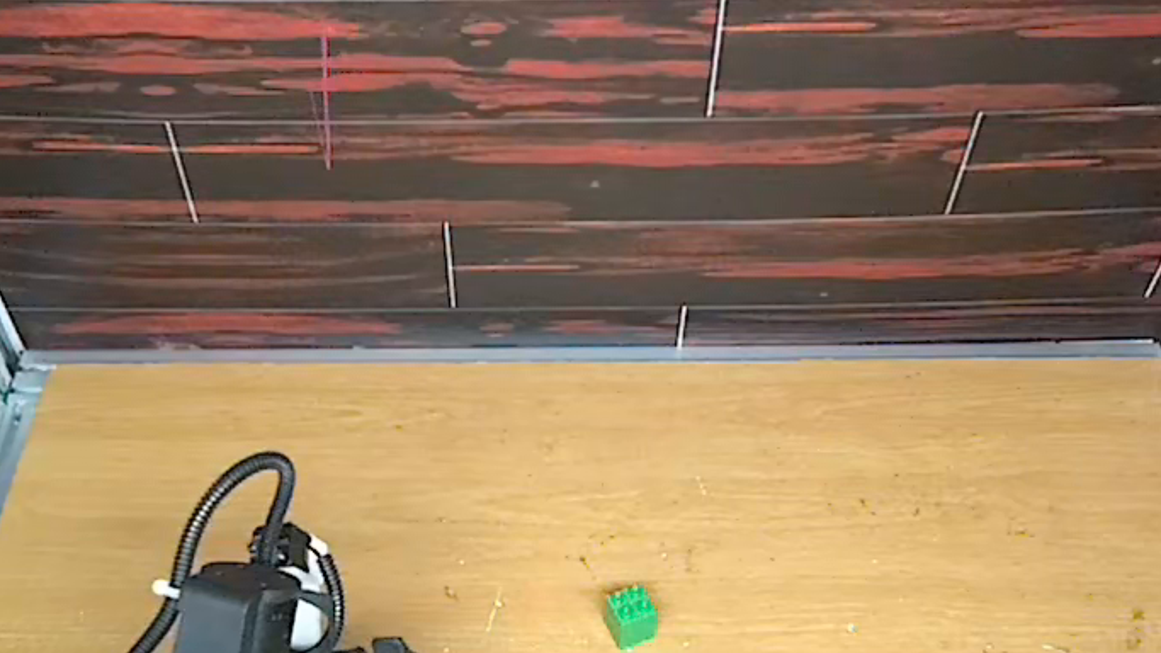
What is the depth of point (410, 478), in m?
1.14
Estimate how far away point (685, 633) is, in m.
1.03
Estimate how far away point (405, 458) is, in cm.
114.6
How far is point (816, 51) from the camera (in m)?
0.98
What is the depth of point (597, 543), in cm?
108.5
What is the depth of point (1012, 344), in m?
1.22
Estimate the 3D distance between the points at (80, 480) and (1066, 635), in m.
0.88
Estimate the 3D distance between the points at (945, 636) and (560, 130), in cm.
52.7
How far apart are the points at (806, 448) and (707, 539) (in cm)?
15.2
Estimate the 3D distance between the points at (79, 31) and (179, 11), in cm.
8.8
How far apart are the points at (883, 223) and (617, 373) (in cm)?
28.1
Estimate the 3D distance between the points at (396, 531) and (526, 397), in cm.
19.7
